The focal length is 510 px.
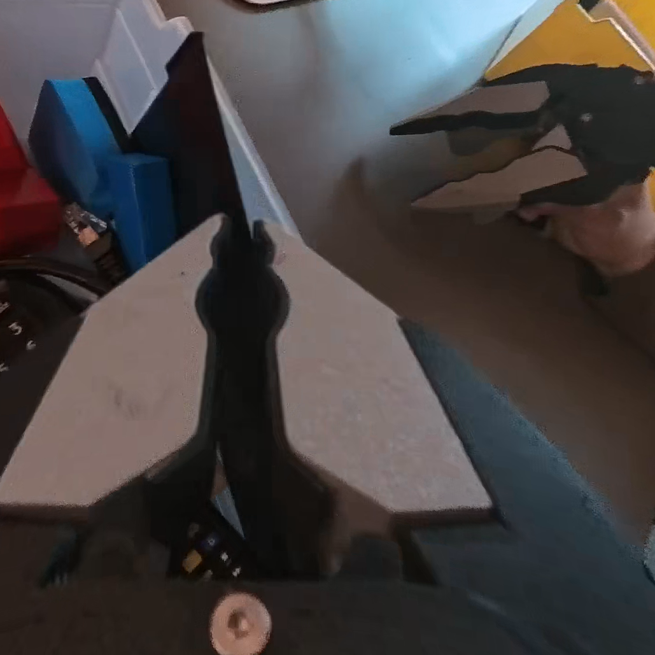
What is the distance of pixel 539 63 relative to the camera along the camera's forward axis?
458mm

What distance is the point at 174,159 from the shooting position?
0.541 feet

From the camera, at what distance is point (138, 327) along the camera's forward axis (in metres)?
0.089

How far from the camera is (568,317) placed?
1.442ft

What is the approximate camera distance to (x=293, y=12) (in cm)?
35.9

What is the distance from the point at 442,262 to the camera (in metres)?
0.371

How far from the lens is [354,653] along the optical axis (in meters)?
0.053

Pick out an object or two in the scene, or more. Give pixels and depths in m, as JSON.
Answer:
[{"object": "blue block", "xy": [97, 161], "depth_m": 0.180}]

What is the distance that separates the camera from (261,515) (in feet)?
0.632
